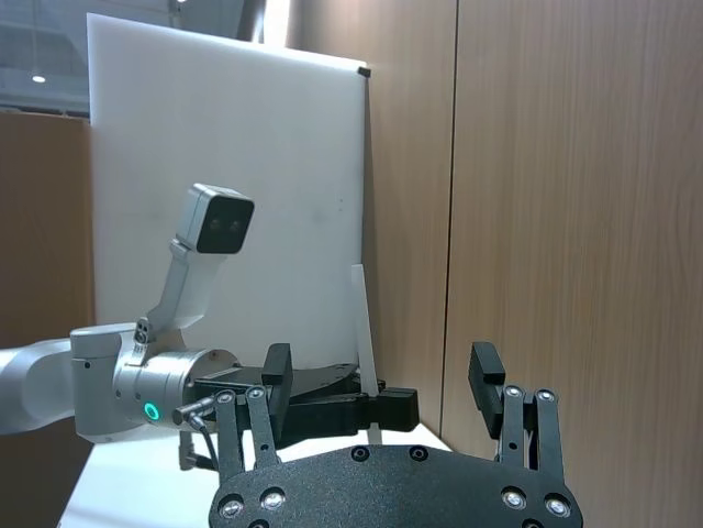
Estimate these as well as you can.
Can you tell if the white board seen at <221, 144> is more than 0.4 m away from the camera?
Yes.

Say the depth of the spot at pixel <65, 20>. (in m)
Roughly 2.916 m.

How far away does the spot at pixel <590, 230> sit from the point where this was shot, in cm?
Roughly 41.0 cm.

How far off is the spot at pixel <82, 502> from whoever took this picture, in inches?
Roughly 20.4 in.

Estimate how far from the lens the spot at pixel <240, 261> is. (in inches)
Roughly 34.9 in.

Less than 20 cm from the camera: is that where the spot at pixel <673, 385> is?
No.

